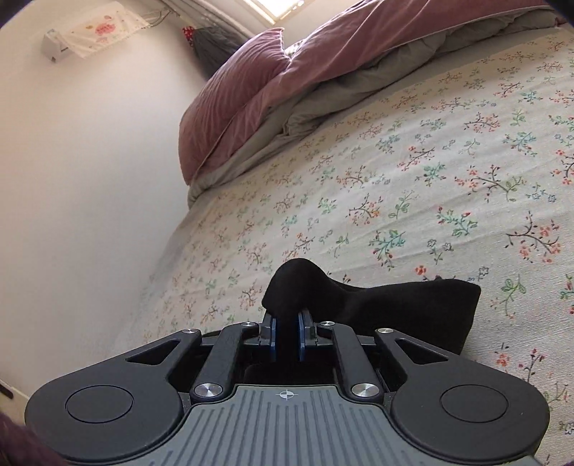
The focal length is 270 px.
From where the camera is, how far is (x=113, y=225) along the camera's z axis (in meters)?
1.41

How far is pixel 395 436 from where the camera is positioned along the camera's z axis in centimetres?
4.1

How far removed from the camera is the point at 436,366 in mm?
62

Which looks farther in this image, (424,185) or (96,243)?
(96,243)

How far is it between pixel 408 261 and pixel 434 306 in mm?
114

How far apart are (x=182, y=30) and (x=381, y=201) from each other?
2803 mm

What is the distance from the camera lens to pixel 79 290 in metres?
1.20

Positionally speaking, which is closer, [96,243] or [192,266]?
[192,266]

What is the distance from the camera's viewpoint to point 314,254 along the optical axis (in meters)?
0.36

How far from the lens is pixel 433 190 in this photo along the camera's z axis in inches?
10.74

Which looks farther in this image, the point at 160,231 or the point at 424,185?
the point at 160,231

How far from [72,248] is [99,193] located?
39.1 cm

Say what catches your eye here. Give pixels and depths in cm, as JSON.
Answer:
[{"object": "white wall", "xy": [79, 179], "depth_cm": 126.1}]

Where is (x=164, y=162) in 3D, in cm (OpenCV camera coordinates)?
(-88.9, -61.7, 170.3)

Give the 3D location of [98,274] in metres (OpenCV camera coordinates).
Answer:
(-1.129, 0.153, 1.298)

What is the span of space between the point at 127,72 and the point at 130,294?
5.667ft

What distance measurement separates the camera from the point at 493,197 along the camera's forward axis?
0.683 feet

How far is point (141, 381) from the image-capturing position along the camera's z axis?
5.5 centimetres
